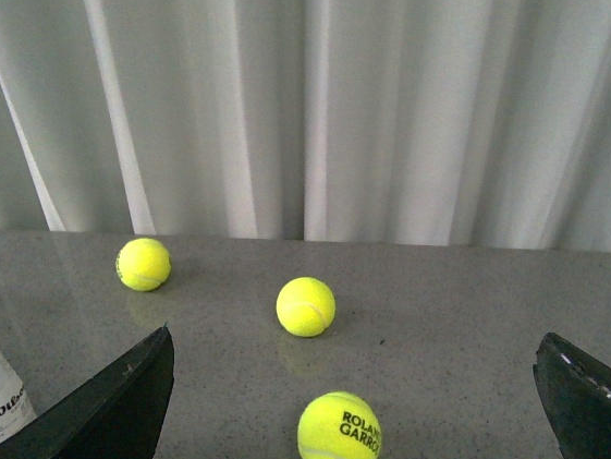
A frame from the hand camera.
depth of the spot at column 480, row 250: 27.0 in
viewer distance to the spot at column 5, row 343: 19.3 in
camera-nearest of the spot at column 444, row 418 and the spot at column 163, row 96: The spot at column 444, row 418
